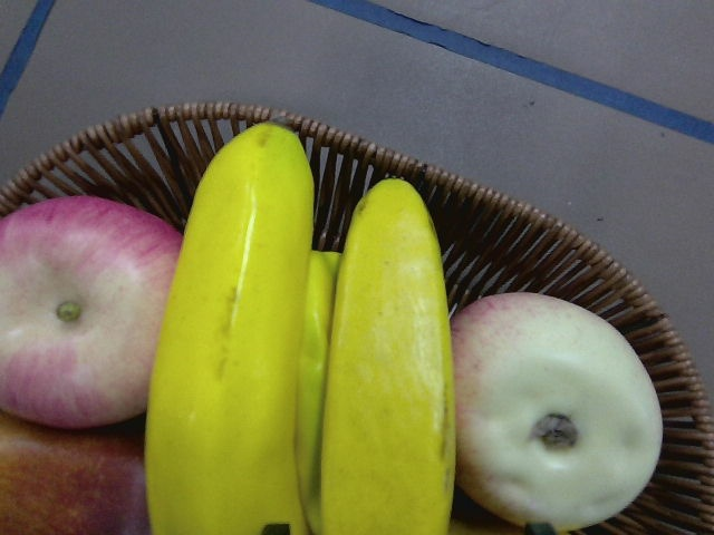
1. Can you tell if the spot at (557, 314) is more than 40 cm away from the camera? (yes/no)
No
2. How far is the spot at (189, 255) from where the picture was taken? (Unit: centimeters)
About 15.3 cm
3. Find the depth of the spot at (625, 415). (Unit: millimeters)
About 154 mm
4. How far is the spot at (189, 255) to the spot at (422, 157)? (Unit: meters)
About 0.134 m
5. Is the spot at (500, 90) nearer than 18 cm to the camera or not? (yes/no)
No
